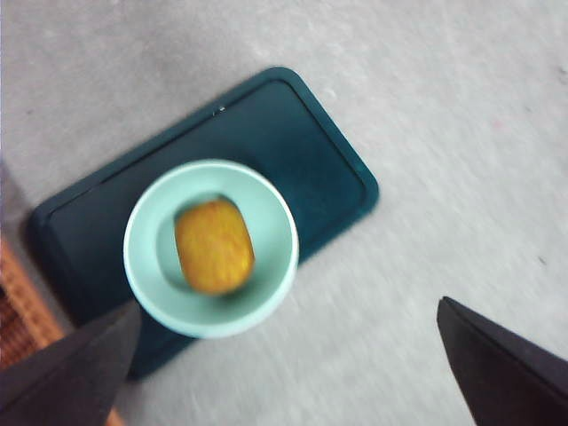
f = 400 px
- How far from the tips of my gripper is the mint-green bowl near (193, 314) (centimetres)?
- 19cm.
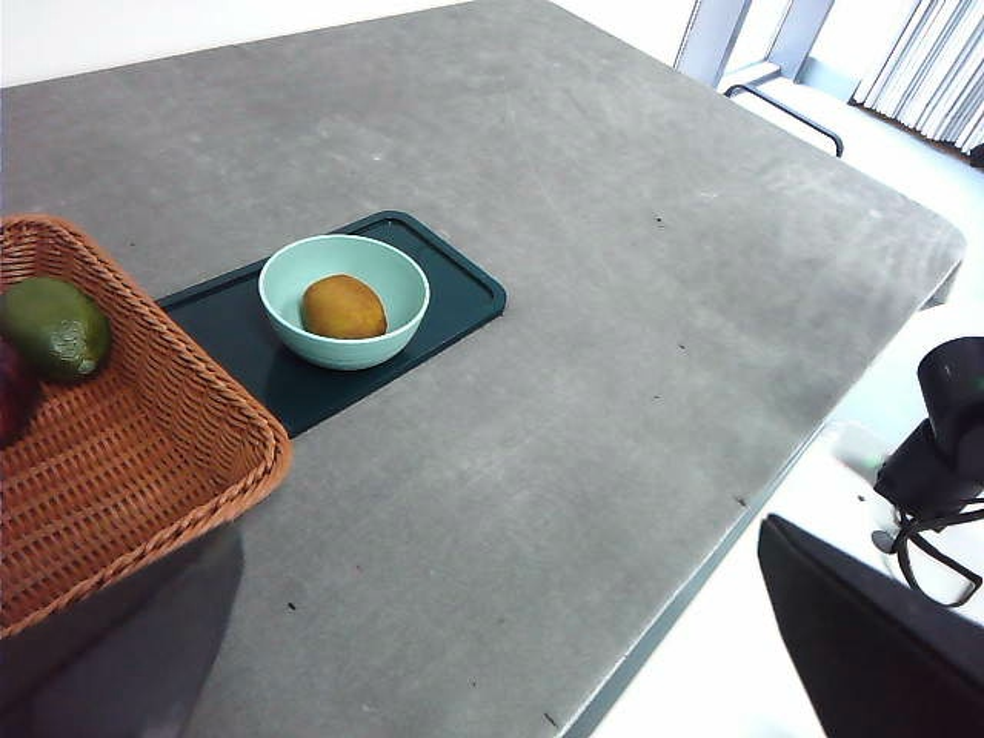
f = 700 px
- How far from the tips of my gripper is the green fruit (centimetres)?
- 41cm.
